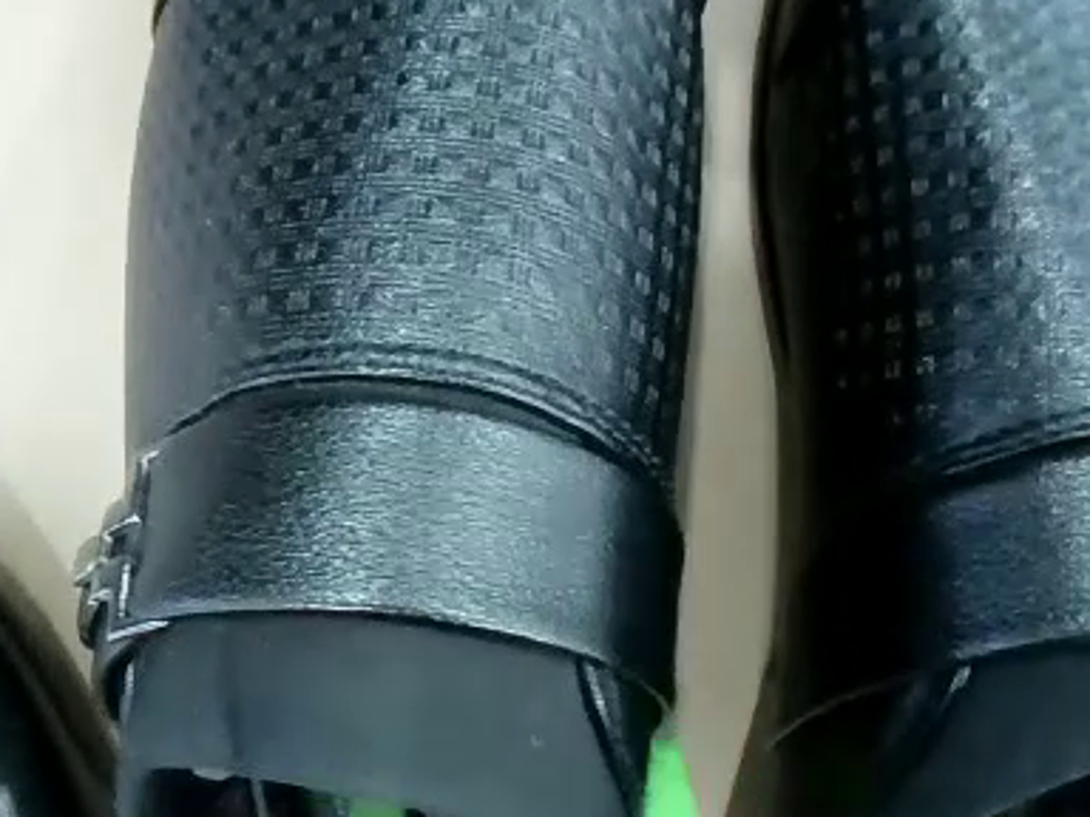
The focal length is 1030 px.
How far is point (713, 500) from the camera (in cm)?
19.3
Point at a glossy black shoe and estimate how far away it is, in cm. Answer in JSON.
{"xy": [384, 577], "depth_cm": 10.1}
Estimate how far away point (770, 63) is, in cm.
15.8
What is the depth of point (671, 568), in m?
0.123
